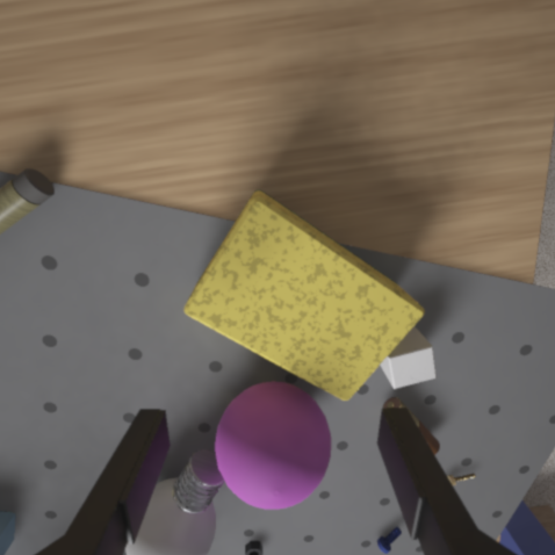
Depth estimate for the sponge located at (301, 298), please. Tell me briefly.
It's roughly 6.4 inches from the lens.
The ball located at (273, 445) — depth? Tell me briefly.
It's about 6.5 inches away.
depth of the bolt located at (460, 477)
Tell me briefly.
It's 10.0 inches away.
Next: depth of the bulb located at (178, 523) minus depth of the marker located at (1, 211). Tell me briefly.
By about 1.3 inches.
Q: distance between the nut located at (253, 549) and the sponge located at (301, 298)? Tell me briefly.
Around 9.1 inches.
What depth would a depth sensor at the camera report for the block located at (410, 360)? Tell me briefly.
Its depth is about 7.5 inches.
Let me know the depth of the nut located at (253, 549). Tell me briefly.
Looks like 10.4 inches.
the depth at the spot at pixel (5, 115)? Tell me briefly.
Approximately 6.6 inches.
